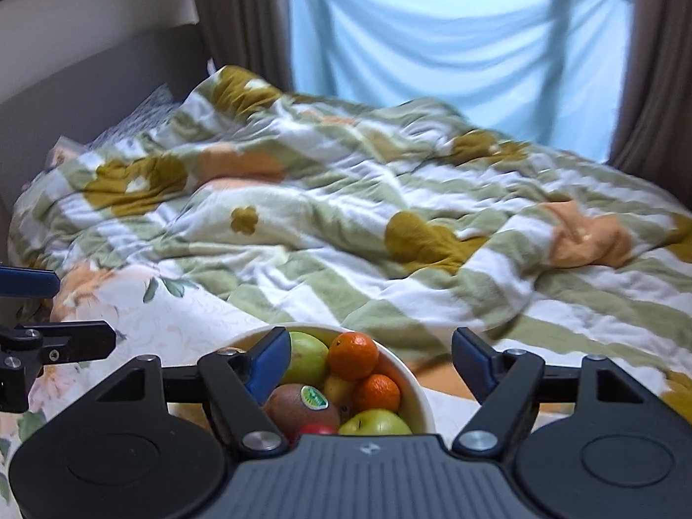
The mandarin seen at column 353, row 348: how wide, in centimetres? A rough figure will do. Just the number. 4
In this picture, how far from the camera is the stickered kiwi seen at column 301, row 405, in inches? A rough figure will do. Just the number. 8
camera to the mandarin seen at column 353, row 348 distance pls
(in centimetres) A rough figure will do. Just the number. 25
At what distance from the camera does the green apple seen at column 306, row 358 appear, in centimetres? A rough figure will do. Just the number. 25
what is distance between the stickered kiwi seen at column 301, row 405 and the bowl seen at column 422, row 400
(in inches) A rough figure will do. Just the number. 3
